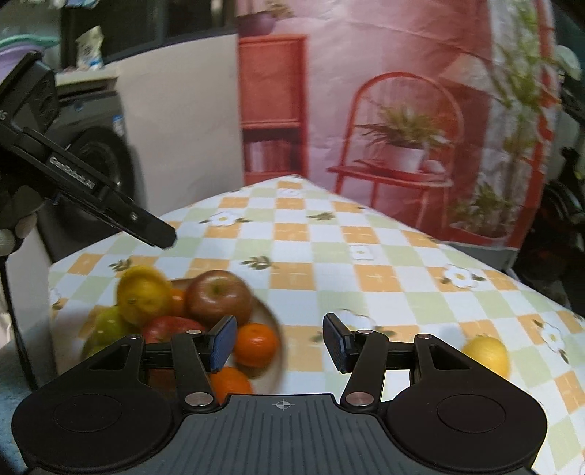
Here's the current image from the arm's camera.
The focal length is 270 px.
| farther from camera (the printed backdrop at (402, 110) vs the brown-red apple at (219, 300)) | The printed backdrop |
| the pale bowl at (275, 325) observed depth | 24.0 centimeters |
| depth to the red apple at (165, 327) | 18.7 centimeters |
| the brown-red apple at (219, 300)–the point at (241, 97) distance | 71.5 centimeters |
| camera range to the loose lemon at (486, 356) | 16.7 centimeters |
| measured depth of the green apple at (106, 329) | 20.7 centimeters |
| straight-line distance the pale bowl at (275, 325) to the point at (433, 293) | 20.8 centimeters |
